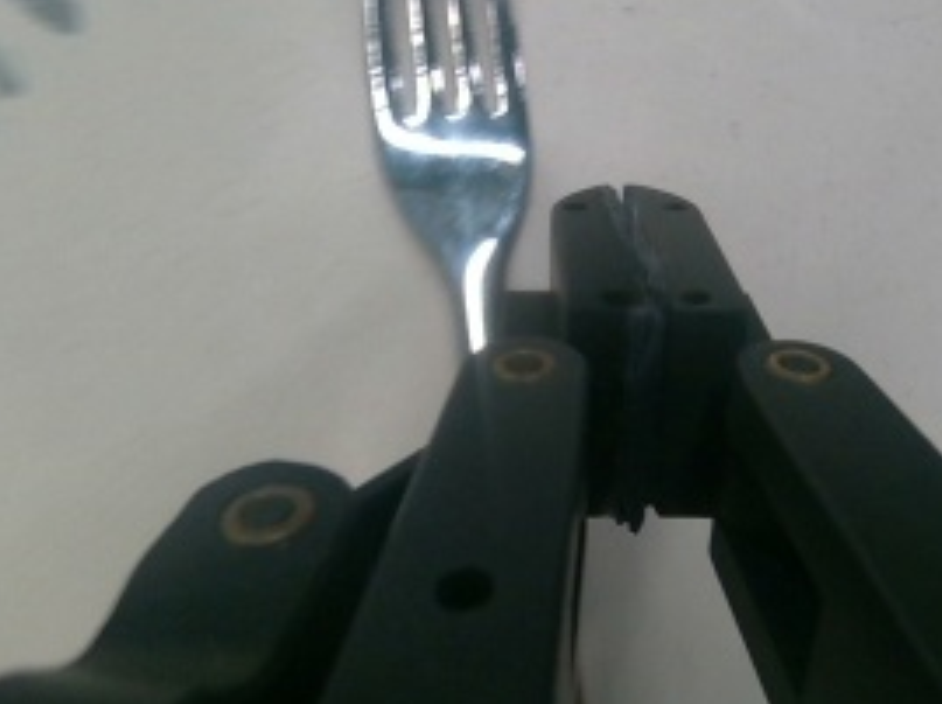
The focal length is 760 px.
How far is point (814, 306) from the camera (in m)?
0.128
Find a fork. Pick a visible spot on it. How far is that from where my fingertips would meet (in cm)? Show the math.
Where the fingertips would meet: pixel (601, 293), depth ≈ 10.8 cm
Fork: pixel (446, 75), depth ≈ 12.1 cm
Forward = object depth − fingertip depth = 12.1 − 10.8 = 1.3 cm
Right of the fingertips ≈ -2.4 cm
Down from the fingertips ≈ -3.5 cm
Straight-line distance = √(forward² + right² + down²) = √(1.3² + (-2.4)² + (-3.5)²) = 4.4 cm
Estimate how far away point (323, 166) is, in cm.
11.6
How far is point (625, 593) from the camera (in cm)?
11.7
